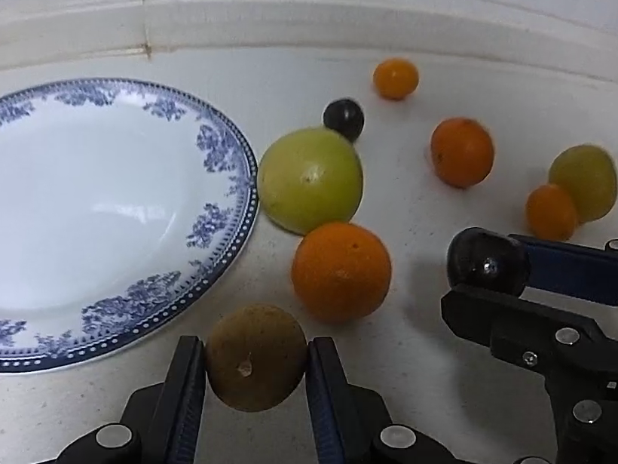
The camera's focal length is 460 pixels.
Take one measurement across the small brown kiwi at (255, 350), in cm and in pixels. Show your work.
True size ≈ 2.8 cm
Endpoints: (250, 305), (263, 411)
Apparent size = sqrt((263 - 250)^2 + (411 - 305)^2) = 107 px
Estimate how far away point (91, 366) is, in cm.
16.6
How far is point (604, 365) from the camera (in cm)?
8.3
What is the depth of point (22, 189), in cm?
23.1
